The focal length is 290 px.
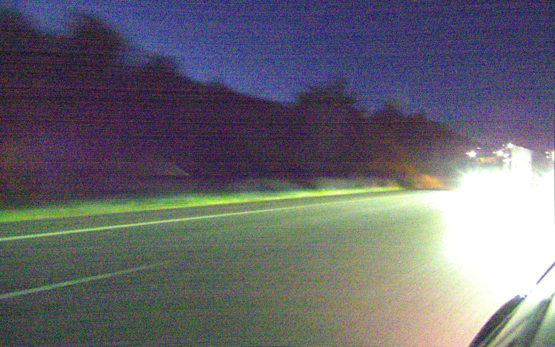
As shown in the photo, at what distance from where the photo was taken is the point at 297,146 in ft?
86.5

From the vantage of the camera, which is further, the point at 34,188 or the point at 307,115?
the point at 307,115

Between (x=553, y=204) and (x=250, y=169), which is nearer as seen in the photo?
(x=553, y=204)

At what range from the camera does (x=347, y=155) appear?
30171mm

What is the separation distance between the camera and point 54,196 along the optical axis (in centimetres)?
972

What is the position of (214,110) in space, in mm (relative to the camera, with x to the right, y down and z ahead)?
(-4320, -4173, 20962)

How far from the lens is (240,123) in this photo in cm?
2132

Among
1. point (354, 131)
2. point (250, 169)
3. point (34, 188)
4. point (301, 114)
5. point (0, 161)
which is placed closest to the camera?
point (34, 188)

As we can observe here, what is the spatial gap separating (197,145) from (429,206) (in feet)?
43.5

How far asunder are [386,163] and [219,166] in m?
19.7

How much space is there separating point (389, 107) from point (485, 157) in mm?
17195

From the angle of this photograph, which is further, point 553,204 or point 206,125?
point 206,125

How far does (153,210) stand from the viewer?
1056 centimetres

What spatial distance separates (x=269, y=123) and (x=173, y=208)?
1518 centimetres

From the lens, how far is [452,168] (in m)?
44.9

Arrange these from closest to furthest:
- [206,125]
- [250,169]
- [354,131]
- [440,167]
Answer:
[206,125] → [250,169] → [354,131] → [440,167]

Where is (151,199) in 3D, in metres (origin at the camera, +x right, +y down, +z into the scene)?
(-4.97, 1.13, 11.62)

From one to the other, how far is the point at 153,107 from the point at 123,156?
423 centimetres

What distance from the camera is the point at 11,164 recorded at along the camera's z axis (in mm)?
12273

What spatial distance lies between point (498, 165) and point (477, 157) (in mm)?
2281

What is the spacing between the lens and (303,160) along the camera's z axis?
24.8 meters

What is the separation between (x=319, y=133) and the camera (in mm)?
26089

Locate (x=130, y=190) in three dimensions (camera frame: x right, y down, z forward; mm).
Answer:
(-5604, 779, 11256)
